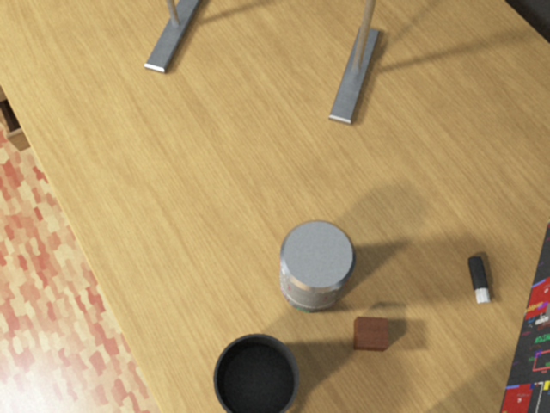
Q: How far would I have to move to get from the plug @ column 479, row 279 to the block @ column 370, row 334 in a straight line?
A: Roughly 146 millimetres in a straight line.
Q: Report the depth value at the can @ column 315, row 265.
A: 480 millimetres or so.
Q: What's the depth to the block @ column 370, row 334?
A: Approximately 533 millimetres.
Q: ok so the plug @ column 479, row 279 and point column 63, row 225, which one is further away from the camera in this shot
A: Point column 63, row 225, it's more distant.
